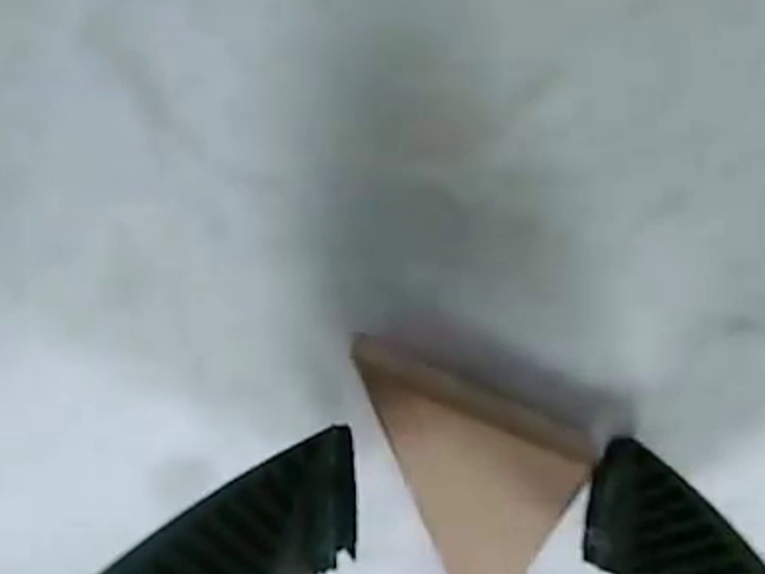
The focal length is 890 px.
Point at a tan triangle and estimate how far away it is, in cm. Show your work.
Location: (490, 470)
Opposite edges: (412, 490), (560, 425)
Apparent size = √((560 − 412)² + (490 − 425)²) = 162 px
Physical size ≈ 2.6 cm
Depth = focal length × physical size ÷ apparent size = 890 × 2.6 ÷ 162 = 14.3 cm
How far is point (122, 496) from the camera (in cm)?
16.3
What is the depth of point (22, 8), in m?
0.113
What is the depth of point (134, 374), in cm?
14.5
